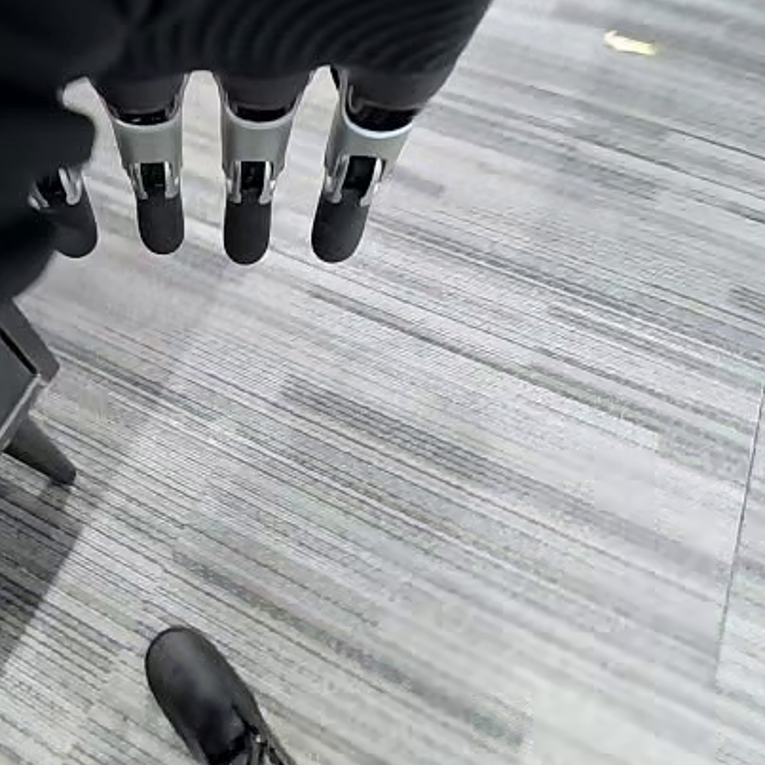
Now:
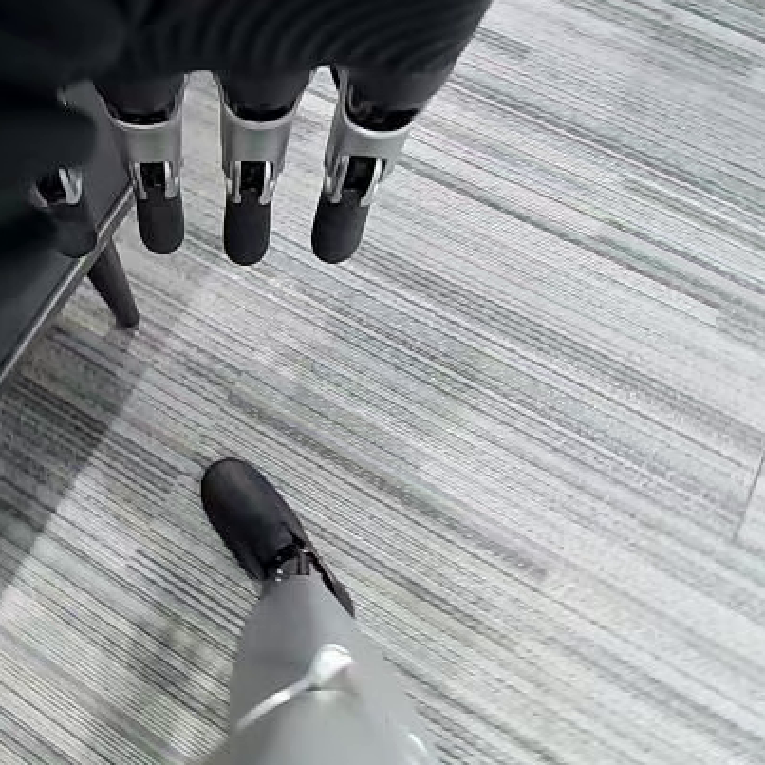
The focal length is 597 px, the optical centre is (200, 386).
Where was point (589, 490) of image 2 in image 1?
[556, 639]
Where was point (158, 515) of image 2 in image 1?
[98, 700]
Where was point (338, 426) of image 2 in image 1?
[289, 581]
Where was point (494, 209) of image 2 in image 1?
[425, 342]
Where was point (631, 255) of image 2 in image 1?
[565, 382]
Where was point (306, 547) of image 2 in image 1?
[261, 734]
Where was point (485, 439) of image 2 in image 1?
[442, 587]
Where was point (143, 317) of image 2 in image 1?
[80, 472]
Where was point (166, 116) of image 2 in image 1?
on the gripper
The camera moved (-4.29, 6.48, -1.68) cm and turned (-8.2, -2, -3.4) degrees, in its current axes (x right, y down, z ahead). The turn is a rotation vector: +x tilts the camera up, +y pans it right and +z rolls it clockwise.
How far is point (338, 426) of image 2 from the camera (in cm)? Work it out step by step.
Same point in image 1: (289, 581)
Lens distortion: small
With the camera's turn undone = (289, 581) rotated by (8.2, 2, 3.4) degrees = (298, 496)
Disparity in y = 496 - 426 = 70 px
Pixels from centre = 496 - 386 = 110 px
Depth = (focal length * move down - pixels from centre * move ahead) / disparity = (597 * 6.48 - 110 * (-1.68)) / 70 = (3868.56 - (-184.8)) / 70 = 4053.36 / 70 = 57.9 cm
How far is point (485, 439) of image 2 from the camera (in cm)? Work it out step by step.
Same point in image 1: (442, 587)
Lens distortion: small
With the camera's turn undone = (442, 587) rotated by (8.2, 2, 3.4) degrees = (447, 512)
Disparity in y = 512 - 439 = 73 px
Pixels from centre = 512 - 386 = 126 px
Depth = (focal length * move down - pixels from centre * move ahead) / disparity = (597 * 6.48 - 126 * (-1.68)) / 73 = (3868.56 - (-211.68)) / 73 = 4080.24 / 73 = 55.9 cm
